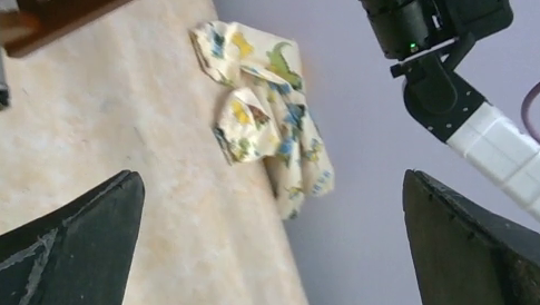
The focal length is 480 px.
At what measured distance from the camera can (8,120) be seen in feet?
1.22

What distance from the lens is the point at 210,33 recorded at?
0.80 metres

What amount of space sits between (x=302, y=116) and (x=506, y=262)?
0.78 metres

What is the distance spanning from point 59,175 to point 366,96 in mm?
628

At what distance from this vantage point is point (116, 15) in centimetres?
57.2

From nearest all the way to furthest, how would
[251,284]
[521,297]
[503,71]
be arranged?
[521,297]
[251,284]
[503,71]

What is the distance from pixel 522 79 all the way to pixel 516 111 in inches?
2.27

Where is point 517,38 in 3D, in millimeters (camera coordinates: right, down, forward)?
(430, -199, 820)

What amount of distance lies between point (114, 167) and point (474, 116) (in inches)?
13.79

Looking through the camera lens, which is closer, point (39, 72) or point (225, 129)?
point (39, 72)

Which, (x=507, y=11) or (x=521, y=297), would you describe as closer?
(x=521, y=297)

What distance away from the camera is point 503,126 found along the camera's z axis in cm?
44.6

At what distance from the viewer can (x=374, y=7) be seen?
44.1 centimetres

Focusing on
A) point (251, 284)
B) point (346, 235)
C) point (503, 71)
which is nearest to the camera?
point (251, 284)

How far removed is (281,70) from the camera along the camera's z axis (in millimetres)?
877

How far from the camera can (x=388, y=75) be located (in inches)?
35.12

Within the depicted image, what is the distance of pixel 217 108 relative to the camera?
0.77 meters

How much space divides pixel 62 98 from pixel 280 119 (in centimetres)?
47.2

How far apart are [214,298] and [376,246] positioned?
1.354ft

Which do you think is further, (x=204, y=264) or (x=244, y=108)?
(x=244, y=108)

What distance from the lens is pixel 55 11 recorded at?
372 millimetres

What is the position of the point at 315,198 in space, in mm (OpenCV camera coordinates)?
(87, 87, 931)

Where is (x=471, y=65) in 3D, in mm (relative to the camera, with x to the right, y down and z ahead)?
(357, -155, 840)
